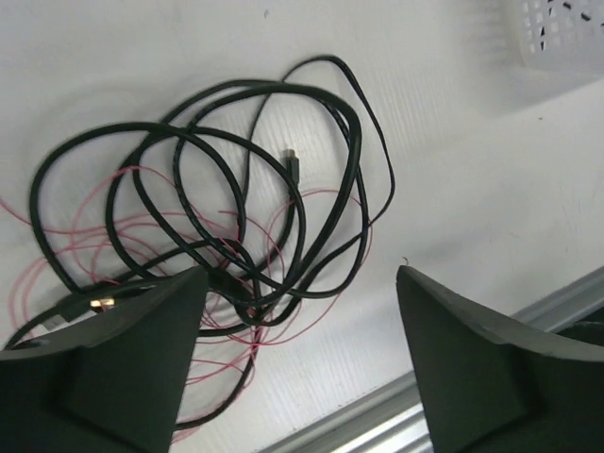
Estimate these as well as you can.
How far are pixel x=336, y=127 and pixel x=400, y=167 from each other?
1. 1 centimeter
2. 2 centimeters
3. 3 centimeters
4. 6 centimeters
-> 4
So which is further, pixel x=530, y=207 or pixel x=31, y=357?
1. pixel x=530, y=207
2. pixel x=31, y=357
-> 1
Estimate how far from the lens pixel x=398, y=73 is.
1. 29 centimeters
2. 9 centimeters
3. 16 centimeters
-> 1
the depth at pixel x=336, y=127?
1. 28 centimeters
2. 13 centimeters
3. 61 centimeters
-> 1
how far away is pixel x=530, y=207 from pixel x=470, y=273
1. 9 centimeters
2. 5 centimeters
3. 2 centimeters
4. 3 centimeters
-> 1
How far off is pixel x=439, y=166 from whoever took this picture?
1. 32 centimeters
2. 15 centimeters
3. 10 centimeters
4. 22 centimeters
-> 1
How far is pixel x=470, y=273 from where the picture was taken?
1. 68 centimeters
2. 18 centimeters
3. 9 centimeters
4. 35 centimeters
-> 4
